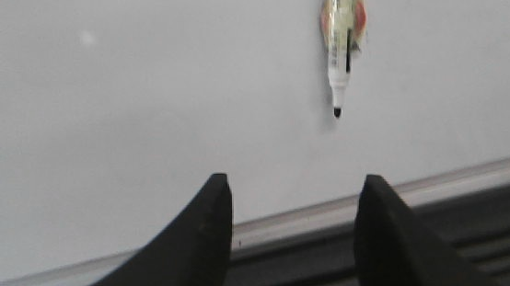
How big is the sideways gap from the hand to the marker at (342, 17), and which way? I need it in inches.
Right 1.3 inches.
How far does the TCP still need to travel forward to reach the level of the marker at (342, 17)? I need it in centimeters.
17.9 centimeters.
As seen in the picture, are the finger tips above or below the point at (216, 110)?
Below.
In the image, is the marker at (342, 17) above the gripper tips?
Yes.
